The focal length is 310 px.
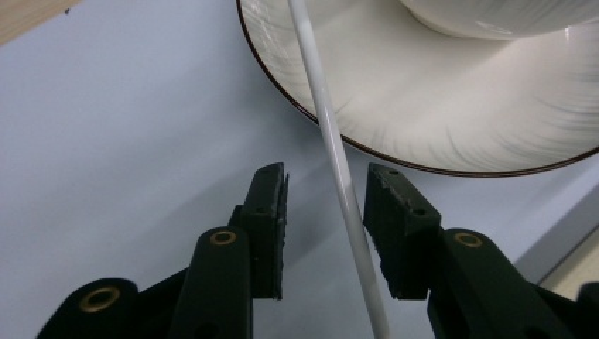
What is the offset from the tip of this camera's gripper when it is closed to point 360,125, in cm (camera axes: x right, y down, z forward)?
(1.7, -2.7, 1.9)

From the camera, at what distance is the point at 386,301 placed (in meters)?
0.126

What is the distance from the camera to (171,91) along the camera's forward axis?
0.497 ft

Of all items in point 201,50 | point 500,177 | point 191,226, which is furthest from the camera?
point 201,50

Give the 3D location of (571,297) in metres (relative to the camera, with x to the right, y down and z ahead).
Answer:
(0.108, 0.051, 0.122)

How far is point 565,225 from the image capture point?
13.0 cm

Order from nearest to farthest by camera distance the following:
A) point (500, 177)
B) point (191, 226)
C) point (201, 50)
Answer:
1. point (500, 177)
2. point (191, 226)
3. point (201, 50)

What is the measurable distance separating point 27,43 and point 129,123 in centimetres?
7.7

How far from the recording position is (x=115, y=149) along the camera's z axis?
0.473 feet

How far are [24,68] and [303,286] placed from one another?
0.582ft

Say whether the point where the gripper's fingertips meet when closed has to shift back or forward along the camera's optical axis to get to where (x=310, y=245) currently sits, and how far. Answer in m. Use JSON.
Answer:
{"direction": "forward", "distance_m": 0.020}

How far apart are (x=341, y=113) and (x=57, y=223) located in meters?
0.135

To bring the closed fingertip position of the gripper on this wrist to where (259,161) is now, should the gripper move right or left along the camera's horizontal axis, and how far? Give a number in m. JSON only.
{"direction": "left", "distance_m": 0.028}

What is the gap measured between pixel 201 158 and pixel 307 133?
51mm

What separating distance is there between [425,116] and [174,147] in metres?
0.116

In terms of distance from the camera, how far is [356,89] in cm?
14.1

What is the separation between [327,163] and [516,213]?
0.282 ft

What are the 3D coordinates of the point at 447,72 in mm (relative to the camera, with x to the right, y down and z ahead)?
(70, -46, 144)

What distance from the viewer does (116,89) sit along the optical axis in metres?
0.152

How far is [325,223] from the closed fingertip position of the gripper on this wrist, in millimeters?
27

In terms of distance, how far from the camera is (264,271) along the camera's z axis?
2.93 inches

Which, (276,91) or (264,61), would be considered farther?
(276,91)

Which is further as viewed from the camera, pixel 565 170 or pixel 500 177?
pixel 565 170

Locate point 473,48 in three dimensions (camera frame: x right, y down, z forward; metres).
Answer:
(0.084, -0.059, 0.147)

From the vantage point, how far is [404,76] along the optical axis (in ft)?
0.471

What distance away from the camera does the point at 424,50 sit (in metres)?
0.147

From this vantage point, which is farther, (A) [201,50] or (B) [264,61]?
(A) [201,50]
